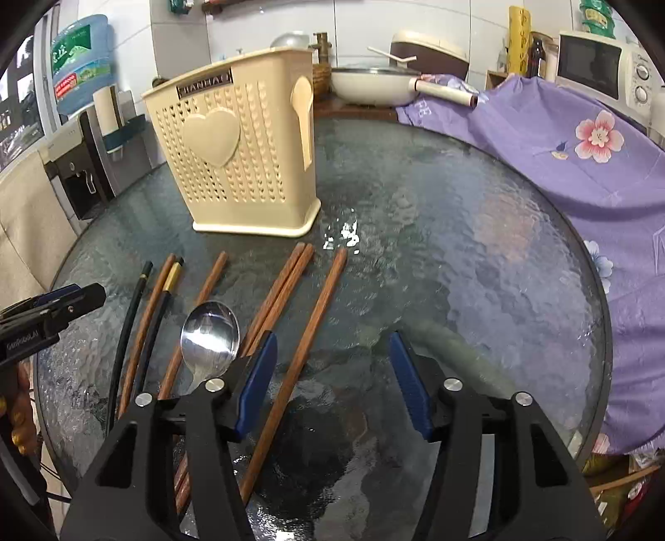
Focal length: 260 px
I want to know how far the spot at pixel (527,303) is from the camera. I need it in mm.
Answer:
160 millimetres
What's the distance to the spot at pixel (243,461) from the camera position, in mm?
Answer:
101 millimetres
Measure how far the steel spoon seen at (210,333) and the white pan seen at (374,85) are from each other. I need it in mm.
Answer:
722 millimetres
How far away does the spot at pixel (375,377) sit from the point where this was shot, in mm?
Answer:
136 millimetres
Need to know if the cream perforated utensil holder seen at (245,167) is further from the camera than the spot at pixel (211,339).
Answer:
yes
